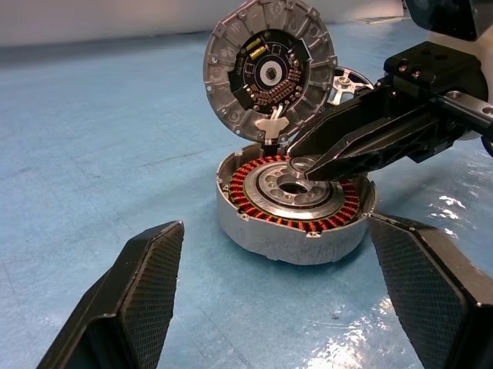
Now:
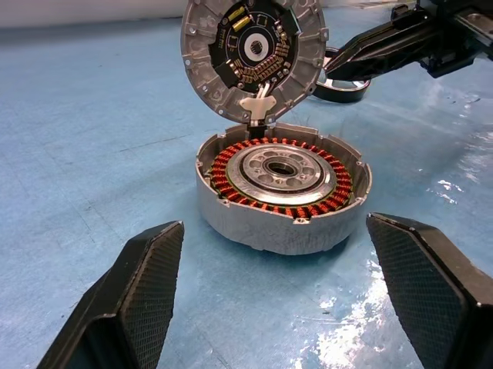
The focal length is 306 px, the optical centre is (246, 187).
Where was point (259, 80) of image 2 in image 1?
[273, 102]
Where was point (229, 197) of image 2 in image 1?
[248, 212]
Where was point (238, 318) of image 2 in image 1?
[255, 322]
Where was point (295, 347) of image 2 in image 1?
[307, 348]
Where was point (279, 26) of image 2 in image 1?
[291, 54]
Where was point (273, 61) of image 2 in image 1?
[286, 86]
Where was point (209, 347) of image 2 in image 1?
[230, 347]
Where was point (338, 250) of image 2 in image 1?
[346, 261]
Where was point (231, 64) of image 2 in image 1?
[248, 89]
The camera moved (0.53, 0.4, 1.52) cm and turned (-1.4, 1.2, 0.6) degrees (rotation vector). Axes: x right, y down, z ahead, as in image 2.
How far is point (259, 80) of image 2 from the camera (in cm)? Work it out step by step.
Match in image 1: (273, 102)
Lens distortion: small
Corrected for the turn = (273, 102) rotated by (1.4, -1.2, -0.6) degrees = (266, 94)
Disparity in y = 94 - 80 = 14 px
Pixels from centre = 94 - 187 = -93 px
Depth = (focal length * move down - pixels from centre * move ahead) / disparity = (306 * 0.4 - (-93) * 1.52) / 14 = (122.4 - (-141.36)) / 14 = 263.76 / 14 = 18.8 cm
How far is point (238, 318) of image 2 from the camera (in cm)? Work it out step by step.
Match in image 1: (255, 322)
Lens distortion: small
Corrected for the turn = (255, 322) rotated by (1.4, -1.2, -0.6) degrees = (250, 313)
Disparity in x = 250 - 238 = 12 px
Pixels from centre = 250 - 246 = 4 px
Depth = (focal length * move right - pixels from centre * move ahead) / disparity = (306 * 0.53 - 4 * 1.52) / 12 = (162.18 - 6.08) / 12 = 156.1 / 12 = 13.0 cm
